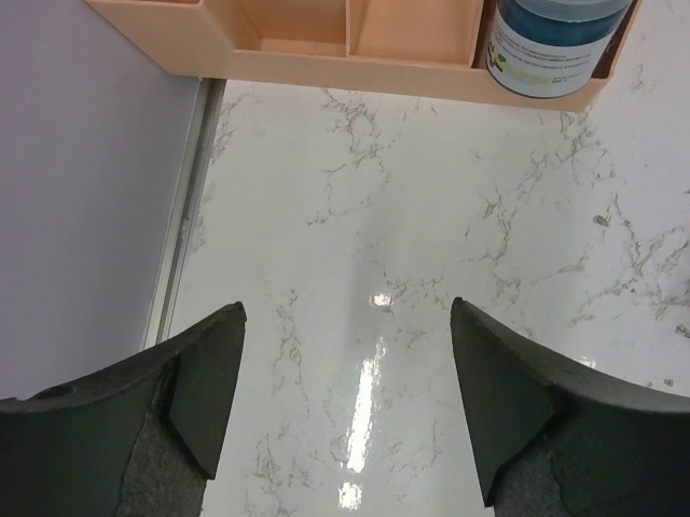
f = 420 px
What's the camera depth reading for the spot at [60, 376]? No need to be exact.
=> roughly 294 mm
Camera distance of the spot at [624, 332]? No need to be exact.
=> roughly 272 mm
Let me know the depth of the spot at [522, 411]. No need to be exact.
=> roughly 87 mm
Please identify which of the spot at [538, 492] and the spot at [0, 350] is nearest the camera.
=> the spot at [538, 492]
